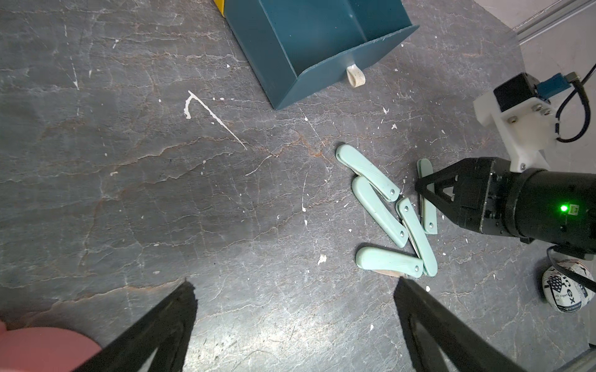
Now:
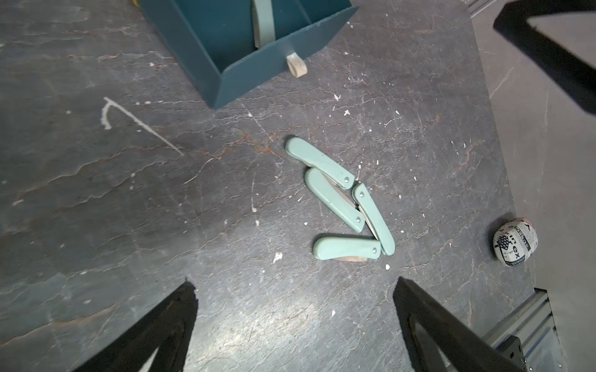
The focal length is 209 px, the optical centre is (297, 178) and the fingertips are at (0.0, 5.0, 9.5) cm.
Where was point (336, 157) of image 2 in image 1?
[383, 168]
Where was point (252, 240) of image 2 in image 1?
[300, 238]
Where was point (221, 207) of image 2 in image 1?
[275, 202]
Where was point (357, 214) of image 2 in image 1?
[401, 228]
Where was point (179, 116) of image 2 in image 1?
[246, 113]
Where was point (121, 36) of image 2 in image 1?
[206, 40]
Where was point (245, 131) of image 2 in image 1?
[301, 133]
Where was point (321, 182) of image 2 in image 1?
[367, 191]
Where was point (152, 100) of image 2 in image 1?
[225, 97]
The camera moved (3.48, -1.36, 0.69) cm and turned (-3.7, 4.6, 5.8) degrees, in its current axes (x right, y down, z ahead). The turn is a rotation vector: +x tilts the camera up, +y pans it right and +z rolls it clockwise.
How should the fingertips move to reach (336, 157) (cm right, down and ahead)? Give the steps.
Same point in image 1: (383, 168)
Lens distortion: small
With the camera's turn undone = (383, 168) rotated by (3.7, -4.6, -5.8) degrees = (362, 147)
Parallax in x = 362 - 336 = 26 px
Pixels from centre = 362 - 297 = 65 px
Depth = (focal length × move right - pixels from centre × move ahead) / parallax = (209 × 3.48 - 65 × 0.69) / 26 = (727.32 - 44.85) / 26 = 682.47 / 26 = 26.2 cm
Right of the camera ≈ 5.0 cm
Down from the camera ≈ -2.5 cm
Offset = (right, down, depth) - fingertips = (5.0, -2.5, 26.2) - (0.0, 5.0, 9.5) = (5.0, -7.5, 16.7) cm
Is that point where the fingertips would close? no
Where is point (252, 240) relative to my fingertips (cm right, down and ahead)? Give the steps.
Same point in image 1: (300, 238)
Lens distortion: small
With the camera's turn undone = (300, 238) rotated by (3.7, -4.6, -5.8) degrees = (289, 224)
Parallax in x = 289 - 252 = 37 px
Pixels from centre = 289 - 297 = -8 px
Depth = (focal length × move right - pixels from centre × move ahead) / parallax = (209 × 3.48 - (-8) × 0.69) / 37 = (727.32 - (-5.52)) / 37 = 732.84 / 37 = 19.8 cm
Right of the camera ≈ -4.2 cm
Down from the camera ≈ 5.5 cm
Offset = (right, down, depth) - fingertips = (-4.2, 5.5, 19.8) - (0.0, 5.0, 9.5) = (-4.2, 0.5, 10.3) cm
Is that point where the fingertips would close? no
